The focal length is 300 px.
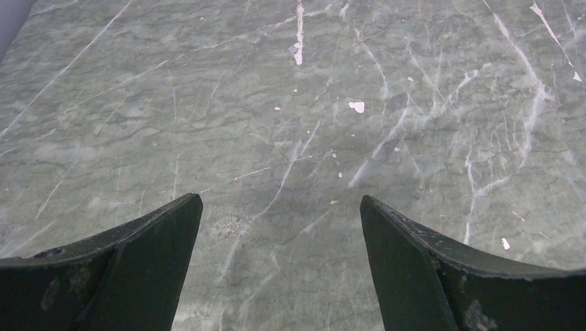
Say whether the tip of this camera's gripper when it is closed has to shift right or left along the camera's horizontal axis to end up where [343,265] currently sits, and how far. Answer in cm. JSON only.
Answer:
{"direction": "right", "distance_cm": 3.8}

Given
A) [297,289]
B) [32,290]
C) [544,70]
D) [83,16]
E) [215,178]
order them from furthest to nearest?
[83,16] → [544,70] → [215,178] → [297,289] → [32,290]

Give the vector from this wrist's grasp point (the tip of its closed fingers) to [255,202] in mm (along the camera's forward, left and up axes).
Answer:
(54, 19, -6)

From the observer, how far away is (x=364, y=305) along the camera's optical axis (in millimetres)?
172

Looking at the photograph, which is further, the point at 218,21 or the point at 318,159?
the point at 218,21

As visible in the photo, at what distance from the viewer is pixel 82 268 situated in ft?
0.218

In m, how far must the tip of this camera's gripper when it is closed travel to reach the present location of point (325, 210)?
0.058

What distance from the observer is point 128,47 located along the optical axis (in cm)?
28.0

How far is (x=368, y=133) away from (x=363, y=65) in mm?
69

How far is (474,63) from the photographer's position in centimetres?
25.1

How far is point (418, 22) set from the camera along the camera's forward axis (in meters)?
0.277

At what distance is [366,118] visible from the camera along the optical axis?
0.754ft

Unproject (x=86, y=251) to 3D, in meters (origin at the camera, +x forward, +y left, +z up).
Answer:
(0.077, 0.054, -0.022)

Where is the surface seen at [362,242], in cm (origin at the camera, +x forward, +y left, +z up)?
(18.8, -4.4, -4.7)

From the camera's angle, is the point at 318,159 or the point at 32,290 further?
the point at 318,159

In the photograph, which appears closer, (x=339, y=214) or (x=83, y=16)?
(x=339, y=214)

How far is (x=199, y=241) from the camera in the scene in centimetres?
19.3

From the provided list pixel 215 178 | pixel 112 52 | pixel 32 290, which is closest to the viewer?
pixel 32 290

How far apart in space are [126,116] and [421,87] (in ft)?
0.794

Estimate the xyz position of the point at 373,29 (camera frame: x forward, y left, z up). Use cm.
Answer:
(27.4, -7.5, 12.7)

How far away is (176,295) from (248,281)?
0.210 feet

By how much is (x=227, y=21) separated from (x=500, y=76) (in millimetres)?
248

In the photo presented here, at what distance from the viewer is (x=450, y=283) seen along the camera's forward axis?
2.59 inches

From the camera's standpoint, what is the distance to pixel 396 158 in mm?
213

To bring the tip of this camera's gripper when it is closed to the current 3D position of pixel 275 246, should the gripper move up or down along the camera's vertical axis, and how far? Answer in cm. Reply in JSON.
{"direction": "down", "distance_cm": 3.3}

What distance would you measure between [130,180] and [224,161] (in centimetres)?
6.9

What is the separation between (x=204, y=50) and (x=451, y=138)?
22.2cm
